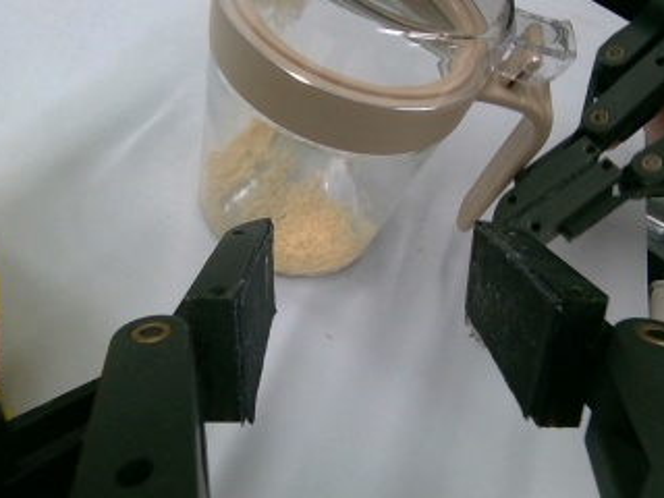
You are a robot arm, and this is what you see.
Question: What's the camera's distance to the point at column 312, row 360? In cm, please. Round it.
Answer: That's 17 cm.

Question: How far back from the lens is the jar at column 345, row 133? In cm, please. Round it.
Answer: It's about 11 cm away.

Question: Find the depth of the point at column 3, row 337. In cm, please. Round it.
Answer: 14 cm from the camera.

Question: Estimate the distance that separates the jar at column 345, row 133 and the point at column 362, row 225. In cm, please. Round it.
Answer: Close to 5 cm.

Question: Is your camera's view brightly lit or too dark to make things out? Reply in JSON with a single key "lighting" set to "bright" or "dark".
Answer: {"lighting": "bright"}

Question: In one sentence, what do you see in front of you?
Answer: A clear container with a beige rim and handle, holding some pale yellow granular material, stands on a white surface beyond my open black gripper jaws, with part of another dark mechanical arm or gripper at the right.

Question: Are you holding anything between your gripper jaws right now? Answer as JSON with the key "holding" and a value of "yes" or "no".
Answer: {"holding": "no"}

